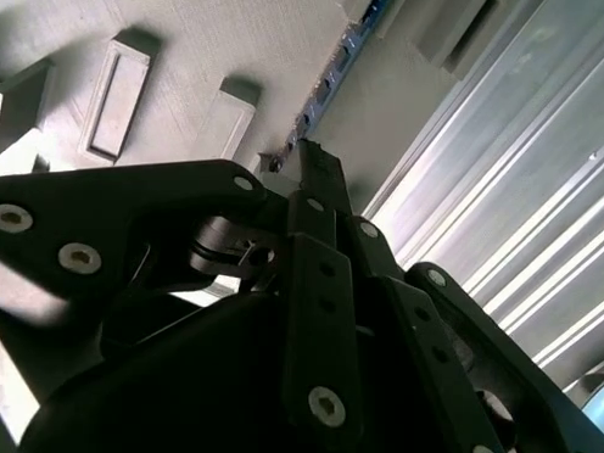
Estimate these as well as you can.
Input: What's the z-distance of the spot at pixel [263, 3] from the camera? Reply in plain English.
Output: Its depth is about 18.8 cm.
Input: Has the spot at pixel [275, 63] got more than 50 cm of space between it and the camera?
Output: No.
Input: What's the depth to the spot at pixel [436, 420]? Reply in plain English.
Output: Around 7.5 cm.
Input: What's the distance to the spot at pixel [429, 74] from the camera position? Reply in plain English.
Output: About 20.7 cm from the camera.
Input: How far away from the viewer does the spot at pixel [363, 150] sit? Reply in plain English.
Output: That's 22.7 cm.
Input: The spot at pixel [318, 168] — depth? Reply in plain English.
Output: 15.1 cm from the camera.
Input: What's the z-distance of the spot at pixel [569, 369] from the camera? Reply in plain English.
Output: Roughly 32.0 cm.
